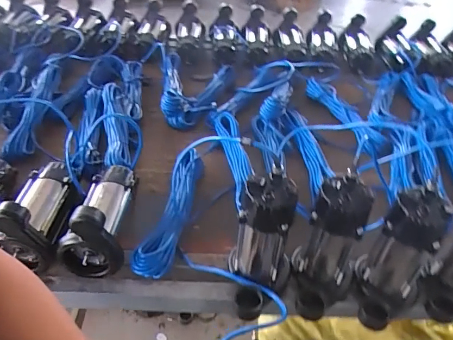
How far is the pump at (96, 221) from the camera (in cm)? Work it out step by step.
Opposite edges: (111, 165), (94, 277)
Actual span ≈ 23.1 cm
Span in the image = √((111 − 94)² + (277 − 165)²) = 113 px
Focal length ≈ 390 px
Distance = focal length × actual span ÷ span in the image = 390 × 23.1 ÷ 113 = 79.7 cm
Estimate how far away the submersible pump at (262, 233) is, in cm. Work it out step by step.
Opposite edges: (273, 165), (257, 317)
Actual span ≈ 26.6 cm
Span in the image = √((273 − 257)² + (317 − 165)²) = 153 px
Distance = focal length × actual span ÷ span in the image = 390 × 26.6 ÷ 153 = 67.8 cm
